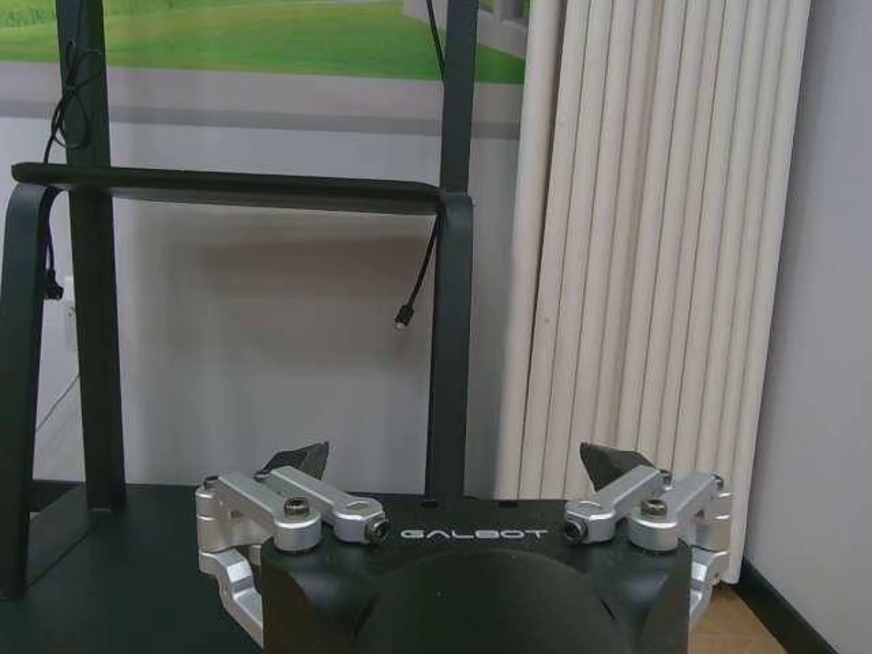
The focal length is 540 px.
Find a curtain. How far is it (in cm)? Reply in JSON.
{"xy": [656, 244], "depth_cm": 73.9}
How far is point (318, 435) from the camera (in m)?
0.94
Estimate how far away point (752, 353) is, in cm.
75.6
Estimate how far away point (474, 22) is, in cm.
71.6
